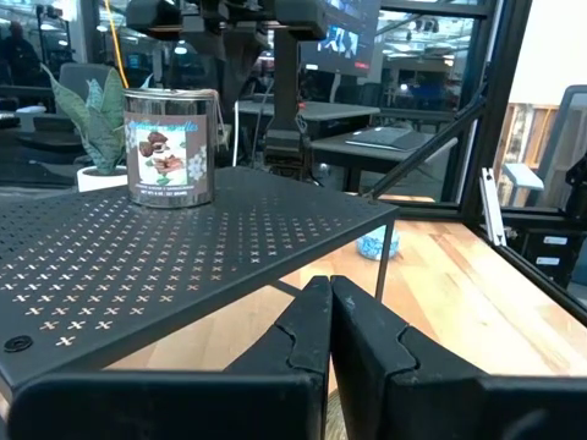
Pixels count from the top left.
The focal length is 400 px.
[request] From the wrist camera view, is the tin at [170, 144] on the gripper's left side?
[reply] yes
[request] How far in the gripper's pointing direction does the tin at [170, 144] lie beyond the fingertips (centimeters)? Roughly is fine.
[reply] 23cm
